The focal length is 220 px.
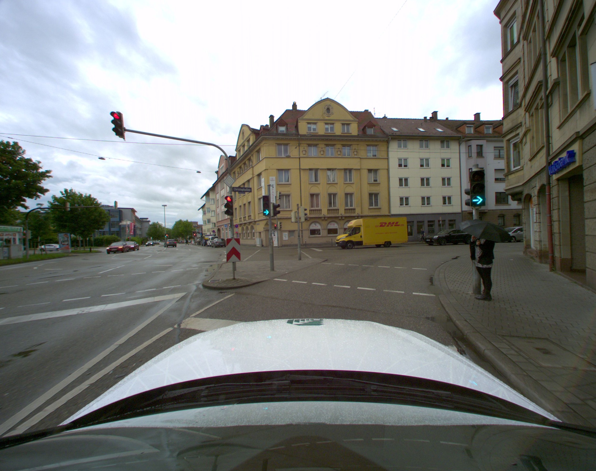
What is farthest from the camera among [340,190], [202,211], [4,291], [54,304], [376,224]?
[202,211]

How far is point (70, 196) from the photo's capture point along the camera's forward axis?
36296mm

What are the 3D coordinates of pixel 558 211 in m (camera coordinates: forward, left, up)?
(7.13, -8.20, 0.73)

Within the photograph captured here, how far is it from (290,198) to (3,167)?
24.8 metres

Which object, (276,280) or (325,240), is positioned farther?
(325,240)

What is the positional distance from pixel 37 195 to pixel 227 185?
24.2 meters

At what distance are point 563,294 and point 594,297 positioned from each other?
0.42m

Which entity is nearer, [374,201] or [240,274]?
[240,274]

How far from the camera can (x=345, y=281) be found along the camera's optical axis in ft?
23.4

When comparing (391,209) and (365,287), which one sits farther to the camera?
(391,209)

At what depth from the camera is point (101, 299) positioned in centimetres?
572

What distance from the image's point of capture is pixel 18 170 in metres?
18.3

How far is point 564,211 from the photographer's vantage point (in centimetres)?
706

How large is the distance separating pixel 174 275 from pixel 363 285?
732cm

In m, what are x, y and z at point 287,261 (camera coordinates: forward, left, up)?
(11.82, 0.78, -1.44)

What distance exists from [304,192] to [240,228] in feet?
49.5

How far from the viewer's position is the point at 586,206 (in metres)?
5.17

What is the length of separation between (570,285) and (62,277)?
17.1 metres

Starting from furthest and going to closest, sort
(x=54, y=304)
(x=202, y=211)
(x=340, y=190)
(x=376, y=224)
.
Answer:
(x=202, y=211) → (x=340, y=190) → (x=376, y=224) → (x=54, y=304)

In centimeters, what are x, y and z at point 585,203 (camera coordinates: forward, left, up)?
(520, -660, 70)

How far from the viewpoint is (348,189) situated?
95.4 ft

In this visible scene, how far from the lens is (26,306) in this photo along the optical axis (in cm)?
529

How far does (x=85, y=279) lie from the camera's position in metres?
8.37
